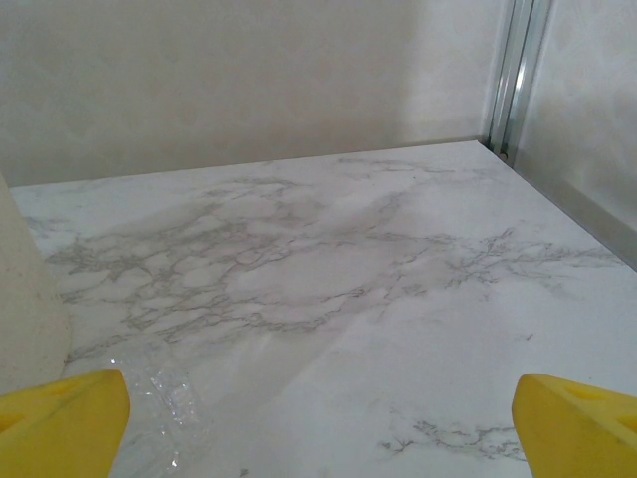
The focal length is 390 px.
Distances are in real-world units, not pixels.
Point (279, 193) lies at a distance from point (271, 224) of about 2.2 in.
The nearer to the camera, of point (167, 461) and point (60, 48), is point (167, 461).
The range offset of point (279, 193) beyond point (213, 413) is 7.5 in.
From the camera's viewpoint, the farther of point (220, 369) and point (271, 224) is point (271, 224).
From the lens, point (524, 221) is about 13.0 in away.
